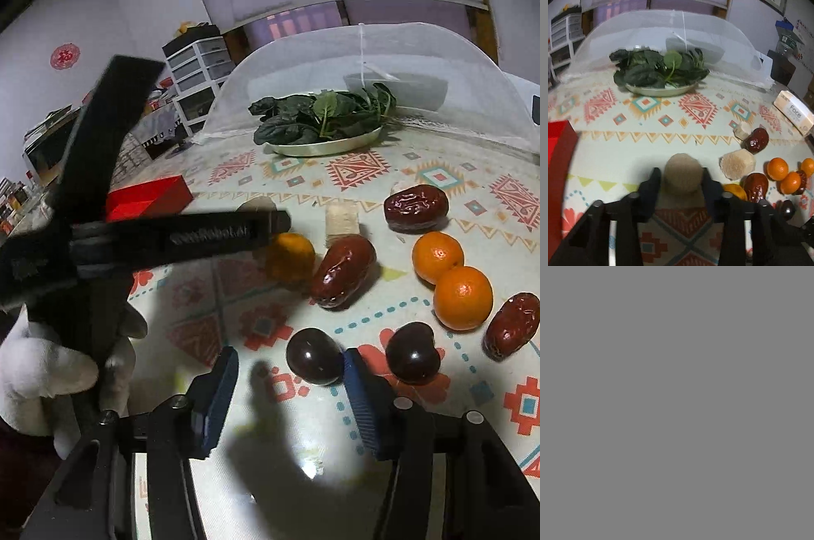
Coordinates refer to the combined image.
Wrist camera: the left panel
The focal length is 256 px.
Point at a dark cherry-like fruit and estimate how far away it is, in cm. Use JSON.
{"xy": [313, 359], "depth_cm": 11.2}
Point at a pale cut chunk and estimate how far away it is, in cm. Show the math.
Location: (342, 222)
Opposite edges: (325, 224), (359, 223)
Span in pixels = √((359 − 325)² + (224 − 223)²) = 34 px
Actual span ≈ 2.2 cm
Depth = focal length × actual span / span in pixels = 256 × 2.2 / 34 = 16.6 cm
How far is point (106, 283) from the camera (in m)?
0.08
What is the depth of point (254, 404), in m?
0.12
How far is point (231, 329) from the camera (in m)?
0.16
